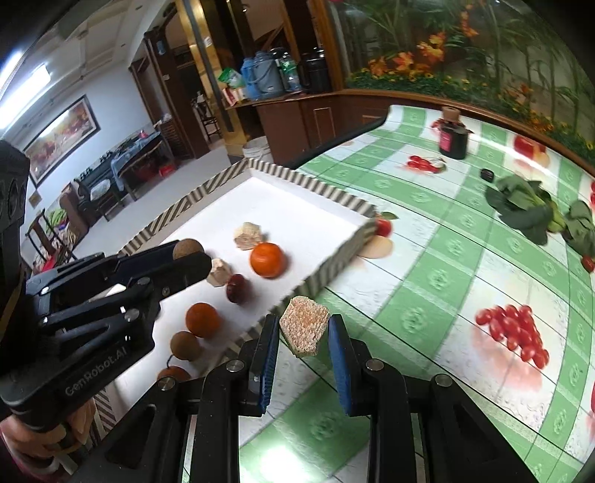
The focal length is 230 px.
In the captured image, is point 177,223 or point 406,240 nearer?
point 406,240

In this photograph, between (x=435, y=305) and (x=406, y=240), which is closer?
(x=435, y=305)

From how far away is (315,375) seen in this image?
154mm

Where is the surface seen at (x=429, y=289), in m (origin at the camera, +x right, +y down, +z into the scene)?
(0.114, 0.021, 0.177)

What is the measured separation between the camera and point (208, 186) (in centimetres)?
29.8

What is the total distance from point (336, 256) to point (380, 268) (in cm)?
4.9

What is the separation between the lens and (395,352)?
152mm

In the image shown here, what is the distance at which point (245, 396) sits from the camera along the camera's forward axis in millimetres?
67

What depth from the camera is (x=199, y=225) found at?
291 mm

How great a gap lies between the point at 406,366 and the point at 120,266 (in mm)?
207

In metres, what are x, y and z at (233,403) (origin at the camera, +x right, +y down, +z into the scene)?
(-0.021, 0.044, 0.061)

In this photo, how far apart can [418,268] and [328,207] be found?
0.119 metres

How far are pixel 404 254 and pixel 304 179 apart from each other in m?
0.141

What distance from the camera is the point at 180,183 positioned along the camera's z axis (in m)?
2.578

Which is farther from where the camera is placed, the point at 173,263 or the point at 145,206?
the point at 145,206

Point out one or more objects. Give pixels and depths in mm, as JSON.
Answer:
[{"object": "dark red jujube-like fruit", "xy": [236, 286], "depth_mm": 197}, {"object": "bright orange mandarin", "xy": [266, 259], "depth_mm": 202}, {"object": "cork-coloured lid", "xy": [451, 114], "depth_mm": 261}]

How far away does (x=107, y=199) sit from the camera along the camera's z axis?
2663mm

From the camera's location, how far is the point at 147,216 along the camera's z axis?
223.3cm
